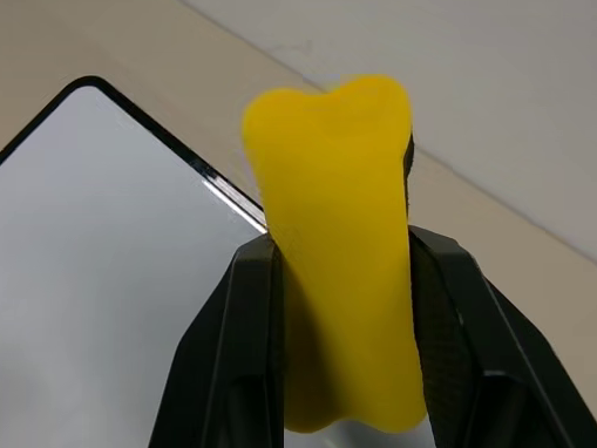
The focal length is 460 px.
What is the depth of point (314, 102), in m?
0.092
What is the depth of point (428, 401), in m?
0.077
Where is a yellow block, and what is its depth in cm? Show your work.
Pixel: (339, 264)
Edge pixels: (325, 92), (341, 419)
Size in pixels = √((341 − 325)² + (419 − 92)²) = 327 px
Real size ≈ 6.6 cm
Depth = focal length × real size ÷ size in pixels = 460 × 6.6 ÷ 327 = 9.3 cm
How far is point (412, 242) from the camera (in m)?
0.088
